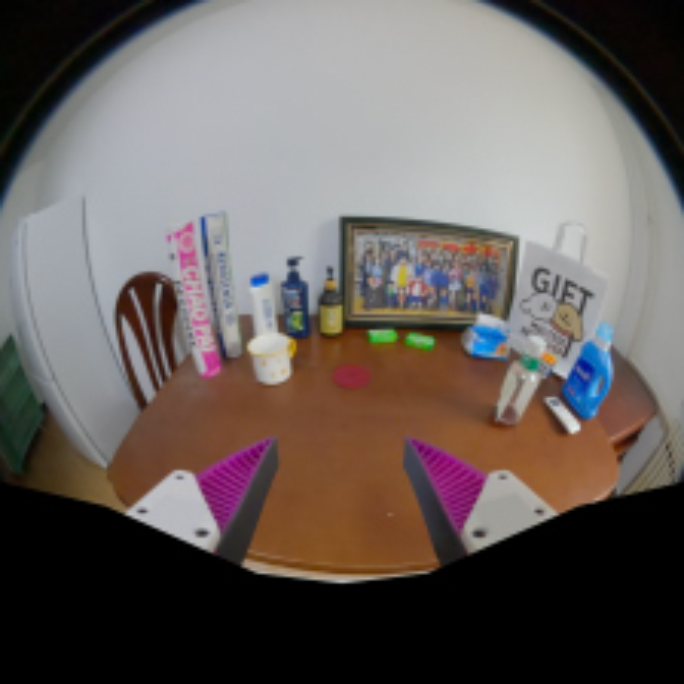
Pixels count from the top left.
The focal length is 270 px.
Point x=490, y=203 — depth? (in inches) 29.1 in
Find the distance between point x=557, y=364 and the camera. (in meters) 0.592 m
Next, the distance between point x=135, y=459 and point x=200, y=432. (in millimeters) 170 mm
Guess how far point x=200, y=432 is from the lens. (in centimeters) 46.4 cm
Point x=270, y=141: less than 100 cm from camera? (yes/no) yes
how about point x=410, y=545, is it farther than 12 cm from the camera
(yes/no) yes
